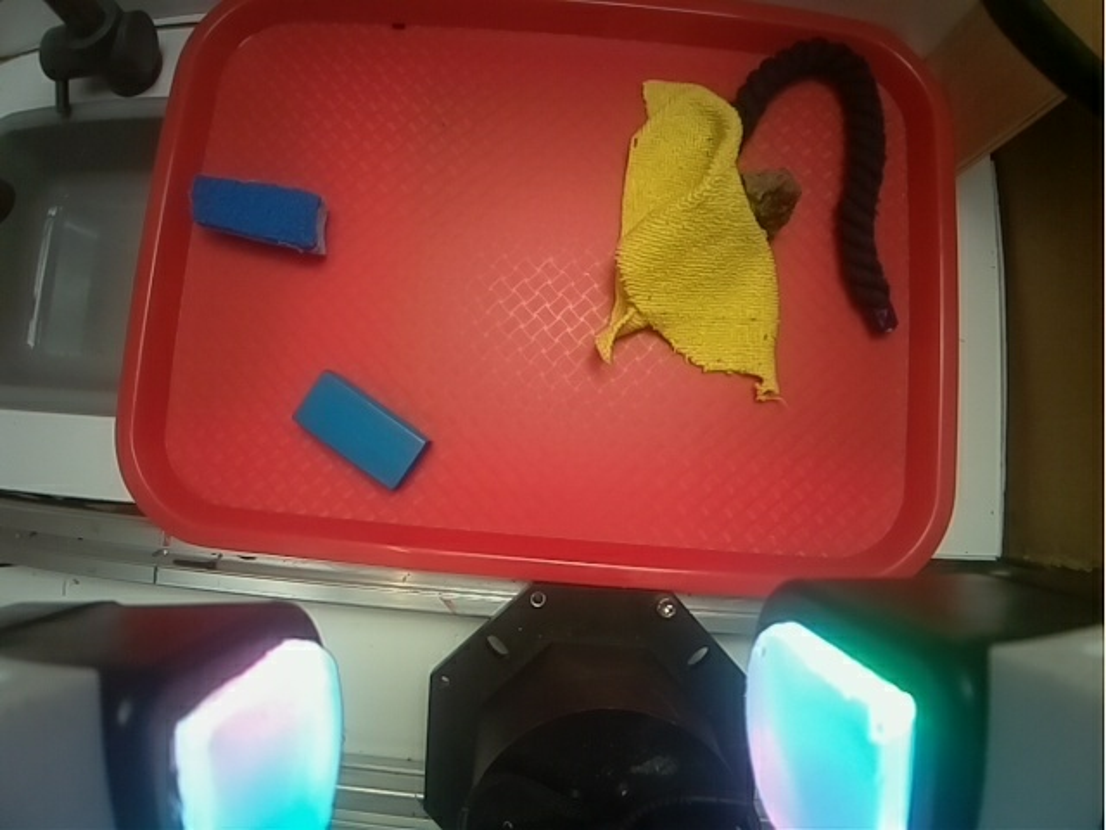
### the smooth lighter-blue block, width
(in cm) Tell me briefly.
I'd estimate 3.3 cm.

### What's the camera's distance to the smooth lighter-blue block? (in cm) Tell me briefly.
28.7 cm.

### I need the length of the smooth lighter-blue block. (in cm) Tell me briefly.
Somewhere around 6.6 cm.

### Determine the distance from the smooth lighter-blue block @ column 360, row 431 to the yellow cloth @ column 697, row 260. (in cm) Tell me briefly.
Roughly 19.0 cm in a straight line.

### Give me the range from the camera to the blue sponge. (in cm) Tell me briefly.
It's about 28.8 cm away.

